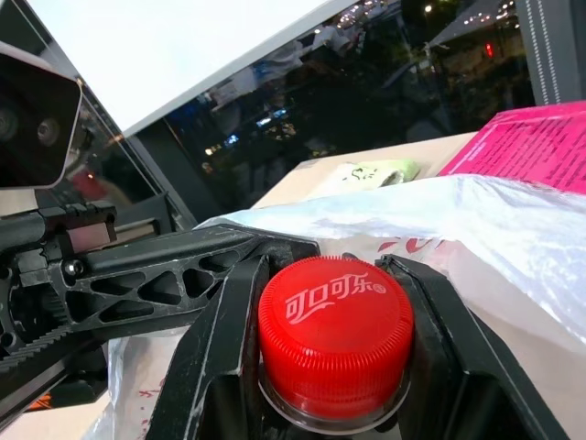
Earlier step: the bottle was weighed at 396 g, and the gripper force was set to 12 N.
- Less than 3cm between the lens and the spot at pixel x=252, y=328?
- no
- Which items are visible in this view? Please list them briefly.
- Red bottle cap, plastic bag, pink printed item, black gripper
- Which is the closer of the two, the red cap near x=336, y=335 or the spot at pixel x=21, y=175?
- the red cap near x=336, y=335
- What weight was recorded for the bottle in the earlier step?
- The recorded weight of the bottle was 396 g.
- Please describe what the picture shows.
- A black gripper holds a bottle with a red cap bearing white Chinese lettering, with a whitish plastic bag and a bright pink printed item behind it.
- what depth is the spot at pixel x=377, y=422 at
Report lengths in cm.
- 7cm, roughly.
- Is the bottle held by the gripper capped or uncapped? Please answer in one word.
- Capped
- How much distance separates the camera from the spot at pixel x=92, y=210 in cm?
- Its depth is about 12cm.
